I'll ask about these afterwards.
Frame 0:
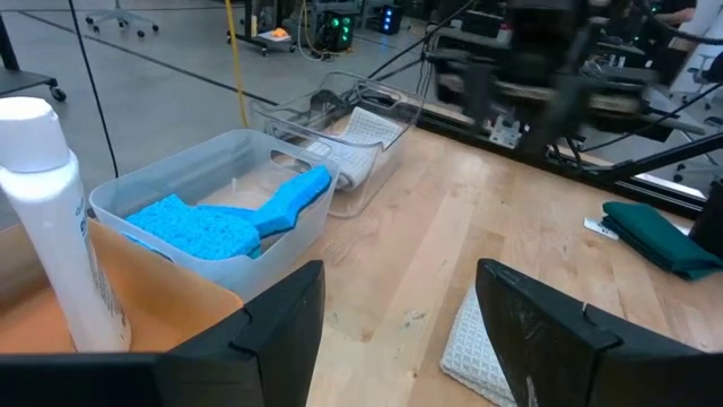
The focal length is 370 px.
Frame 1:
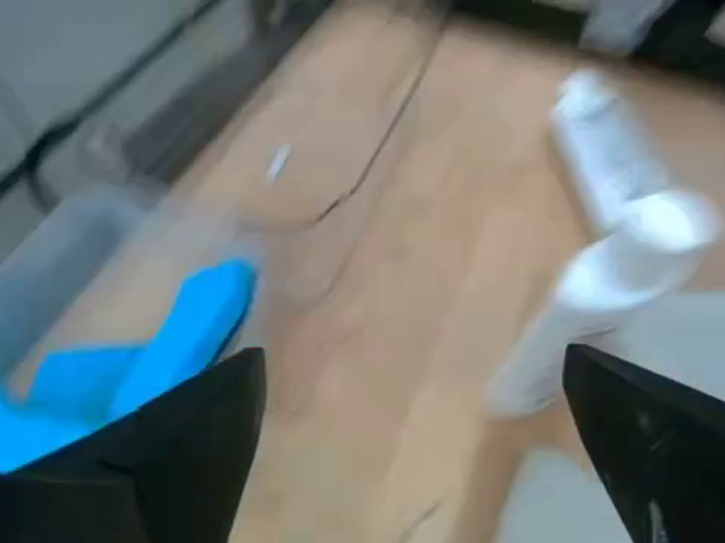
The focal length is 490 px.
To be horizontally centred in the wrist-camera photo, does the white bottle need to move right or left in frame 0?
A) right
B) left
A
